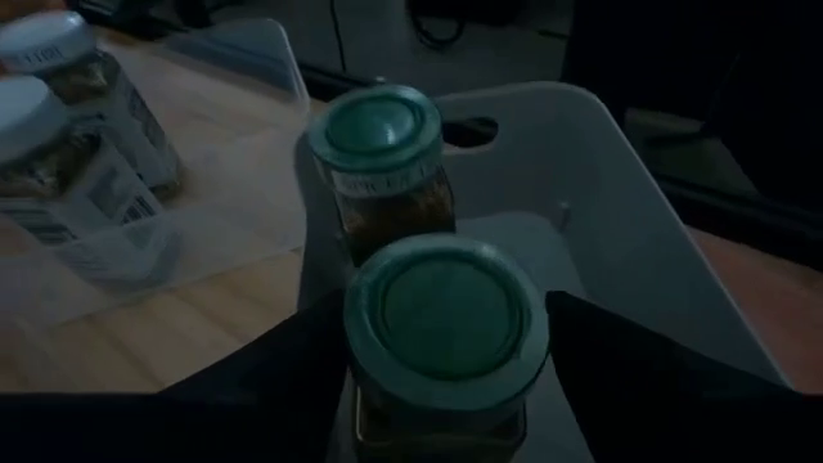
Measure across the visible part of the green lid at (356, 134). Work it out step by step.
Real size ≈ 4.3 cm
Edge pixels: (311, 144), (439, 116)
Size in pixels = √((439 - 311)² + (144 - 116)²) = 131 px
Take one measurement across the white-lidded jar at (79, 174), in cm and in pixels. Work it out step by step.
Real size ≈ 5.4 cm
Edge pixels: (29, 232), (108, 142)
Size in pixels = √((108 - 29)² + (232 - 142)²) = 120 px
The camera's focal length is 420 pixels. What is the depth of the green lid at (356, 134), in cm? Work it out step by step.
Depth = focal length × real size / size in pixels = 420 × 4.3 / 131 = 13.8 cm
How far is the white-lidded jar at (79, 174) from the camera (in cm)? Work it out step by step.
Depth = focal length × real size / size in pixels = 420 × 5.4 / 120 = 18.9 cm
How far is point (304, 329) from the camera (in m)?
0.080
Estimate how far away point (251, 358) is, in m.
0.069
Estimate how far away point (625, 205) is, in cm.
16.7
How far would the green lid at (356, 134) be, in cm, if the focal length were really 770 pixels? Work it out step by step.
Depth = focal length × real size / size in pixels = 770 × 4.3 / 131 = 25.3 cm
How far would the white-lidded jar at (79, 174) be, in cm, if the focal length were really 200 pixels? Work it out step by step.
Depth = focal length × real size / size in pixels = 200 × 5.4 / 120 = 9.0 cm
